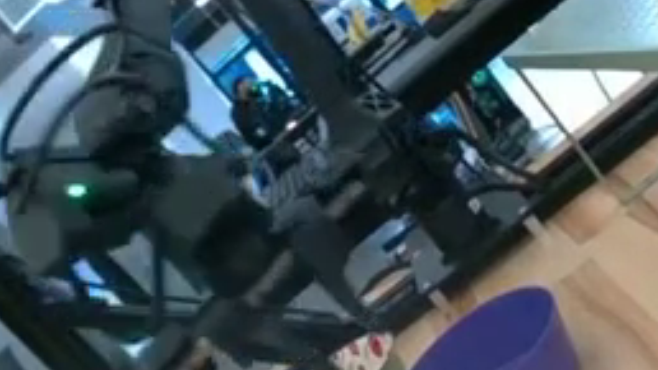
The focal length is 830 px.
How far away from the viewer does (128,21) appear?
0.58m

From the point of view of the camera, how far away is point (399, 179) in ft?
2.38

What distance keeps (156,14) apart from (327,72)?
0.18 metres

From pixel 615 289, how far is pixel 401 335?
255 mm

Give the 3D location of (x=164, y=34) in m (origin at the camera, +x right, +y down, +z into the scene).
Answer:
(-0.112, -0.101, 0.591)

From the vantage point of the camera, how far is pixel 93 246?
493mm

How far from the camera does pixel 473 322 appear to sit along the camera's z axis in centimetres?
57.5

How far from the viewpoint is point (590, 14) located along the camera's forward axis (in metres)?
0.53

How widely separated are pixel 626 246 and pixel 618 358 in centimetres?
13.5

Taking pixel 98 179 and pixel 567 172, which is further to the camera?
pixel 567 172

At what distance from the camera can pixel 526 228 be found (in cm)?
73.5

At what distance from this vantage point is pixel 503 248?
0.74m

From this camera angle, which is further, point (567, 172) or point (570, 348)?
point (567, 172)

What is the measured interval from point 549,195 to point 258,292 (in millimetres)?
345

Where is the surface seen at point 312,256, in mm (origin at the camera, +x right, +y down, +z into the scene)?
(-10, 44, 503)

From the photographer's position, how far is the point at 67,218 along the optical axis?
1.579ft

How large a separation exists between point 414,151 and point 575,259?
17.2 centimetres

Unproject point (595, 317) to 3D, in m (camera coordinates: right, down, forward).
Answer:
(0.176, 0.087, 0.535)

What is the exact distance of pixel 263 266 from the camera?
50.1cm

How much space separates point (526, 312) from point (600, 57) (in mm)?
187
